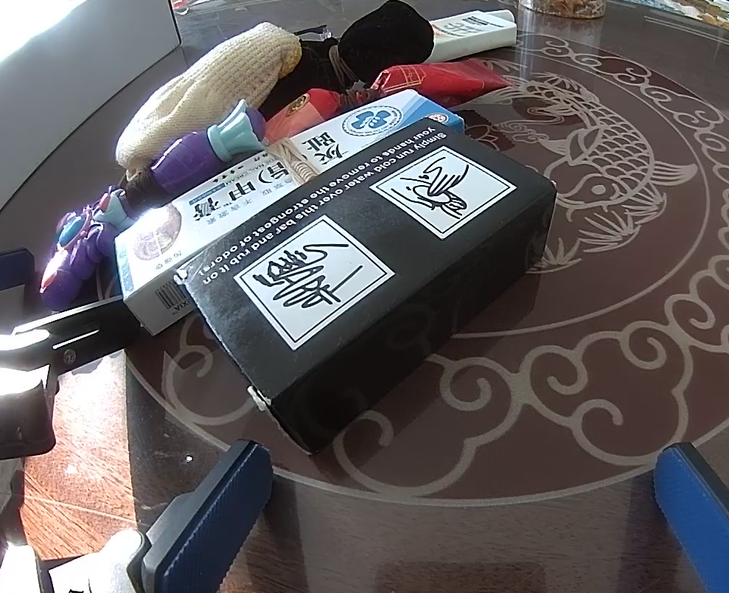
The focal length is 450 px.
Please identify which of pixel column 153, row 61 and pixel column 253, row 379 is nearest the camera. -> Pixel column 253, row 379, I think.
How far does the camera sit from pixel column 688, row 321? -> The depth is 12.1 centimetres.
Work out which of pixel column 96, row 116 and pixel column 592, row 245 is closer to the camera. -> The nearer one is pixel column 592, row 245.
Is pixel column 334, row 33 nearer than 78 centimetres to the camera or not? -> Yes
